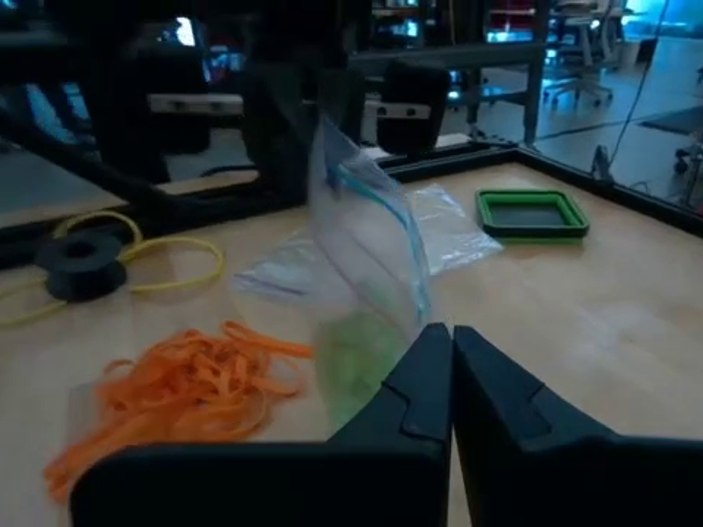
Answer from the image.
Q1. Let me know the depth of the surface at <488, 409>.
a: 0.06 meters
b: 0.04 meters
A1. a: 0.06 meters

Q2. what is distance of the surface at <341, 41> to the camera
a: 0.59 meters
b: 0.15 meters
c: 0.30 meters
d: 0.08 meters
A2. c: 0.30 meters

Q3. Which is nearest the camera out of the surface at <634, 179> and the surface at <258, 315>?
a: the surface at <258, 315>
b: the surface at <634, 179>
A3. a: the surface at <258, 315>

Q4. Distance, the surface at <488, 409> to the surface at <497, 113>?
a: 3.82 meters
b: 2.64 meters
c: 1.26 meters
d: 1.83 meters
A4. a: 3.82 meters

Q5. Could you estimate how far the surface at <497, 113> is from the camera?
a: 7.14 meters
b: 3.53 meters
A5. b: 3.53 meters

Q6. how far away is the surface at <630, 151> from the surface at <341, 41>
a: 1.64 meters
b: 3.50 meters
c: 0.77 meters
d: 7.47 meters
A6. b: 3.50 meters

